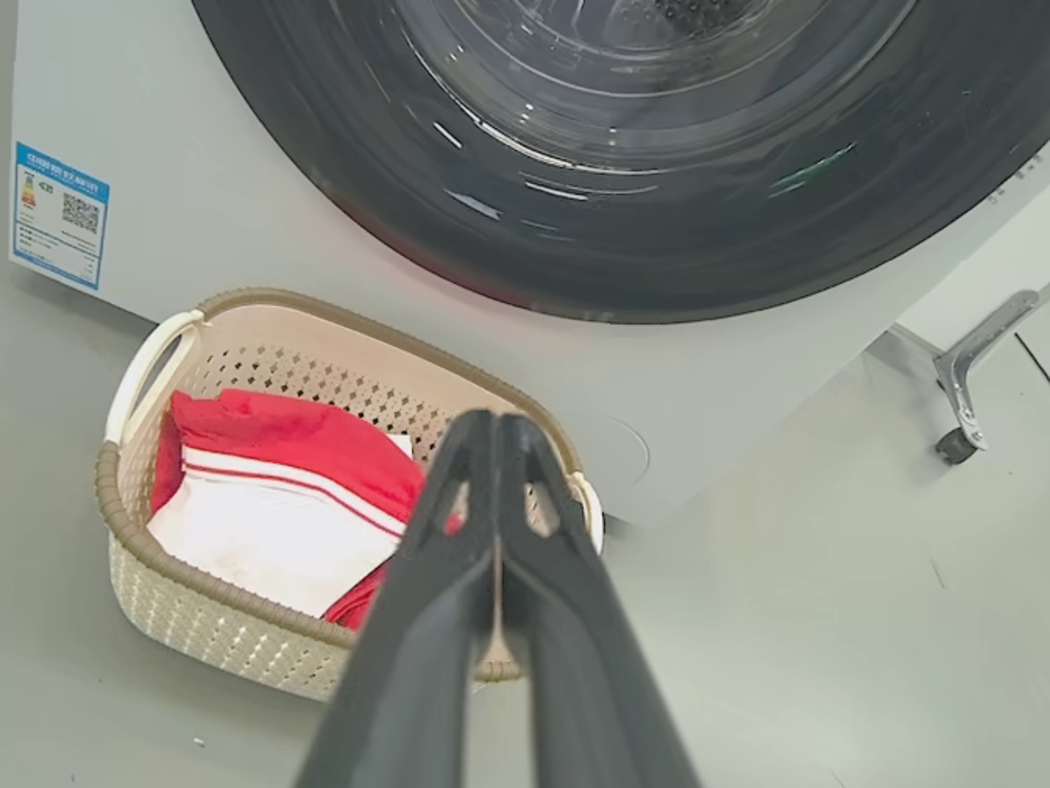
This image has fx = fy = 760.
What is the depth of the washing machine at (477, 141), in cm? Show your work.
Real size: about 60.6 cm
Opposite edges: (14, 141), (1044, 141)
Size in pixels = 1044 - 14 = 1030 px
Distance from the camera = focal length * real size / size in pixels = 760 * 60.6 / 1030 = 44.7 cm
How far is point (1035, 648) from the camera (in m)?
0.941
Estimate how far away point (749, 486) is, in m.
0.873
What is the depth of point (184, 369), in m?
0.465
